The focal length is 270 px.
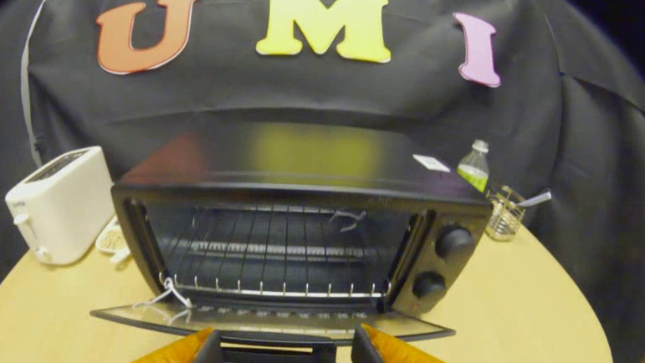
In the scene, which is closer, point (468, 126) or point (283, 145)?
point (283, 145)

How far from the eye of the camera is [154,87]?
1.810 ft

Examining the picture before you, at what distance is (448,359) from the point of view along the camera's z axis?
0.739 feet

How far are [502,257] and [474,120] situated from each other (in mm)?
490

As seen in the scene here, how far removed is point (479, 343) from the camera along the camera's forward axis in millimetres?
244

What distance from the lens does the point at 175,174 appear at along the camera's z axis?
0.632ft

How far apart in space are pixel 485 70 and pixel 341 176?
79.3cm

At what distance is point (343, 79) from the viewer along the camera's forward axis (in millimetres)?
643

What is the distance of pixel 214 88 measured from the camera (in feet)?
1.939

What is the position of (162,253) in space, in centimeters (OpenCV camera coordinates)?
(-15.2, 7.3, 22.1)

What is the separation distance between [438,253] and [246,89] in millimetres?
577

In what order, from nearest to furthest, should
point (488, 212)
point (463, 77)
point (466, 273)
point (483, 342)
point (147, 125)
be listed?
1. point (488, 212)
2. point (483, 342)
3. point (466, 273)
4. point (147, 125)
5. point (463, 77)

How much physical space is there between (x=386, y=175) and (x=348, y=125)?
18.75 inches

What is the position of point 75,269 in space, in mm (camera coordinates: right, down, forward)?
(-382, 132, 274)

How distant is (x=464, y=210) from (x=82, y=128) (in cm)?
84.0

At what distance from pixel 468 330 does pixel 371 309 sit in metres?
0.153

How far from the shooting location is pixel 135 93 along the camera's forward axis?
21.29 inches

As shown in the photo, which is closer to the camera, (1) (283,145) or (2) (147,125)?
(1) (283,145)

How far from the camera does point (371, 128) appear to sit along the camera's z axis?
2.243 ft

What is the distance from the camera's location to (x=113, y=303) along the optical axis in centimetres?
23.9

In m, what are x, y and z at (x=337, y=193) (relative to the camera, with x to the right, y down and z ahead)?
(0.010, 0.009, 0.190)

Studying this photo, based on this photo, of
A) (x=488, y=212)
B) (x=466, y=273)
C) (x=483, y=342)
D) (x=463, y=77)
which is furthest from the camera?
(x=463, y=77)

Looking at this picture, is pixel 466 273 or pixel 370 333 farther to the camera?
pixel 466 273
